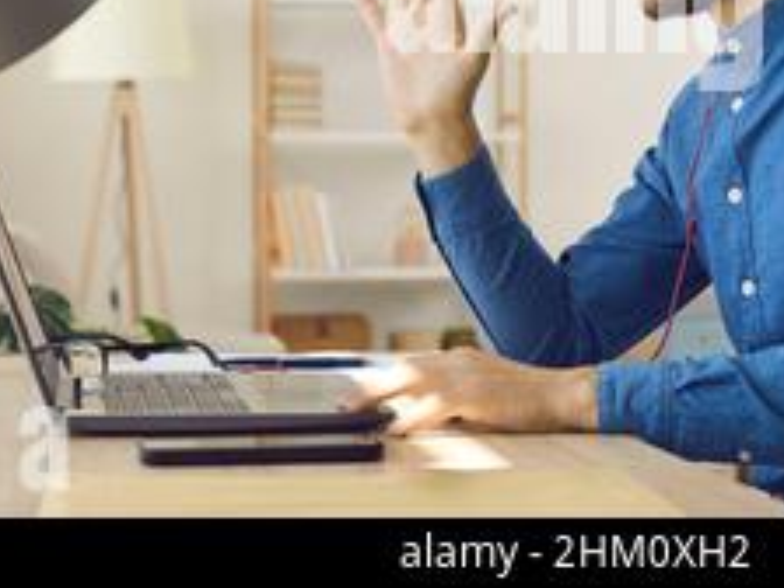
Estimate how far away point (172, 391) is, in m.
1.58
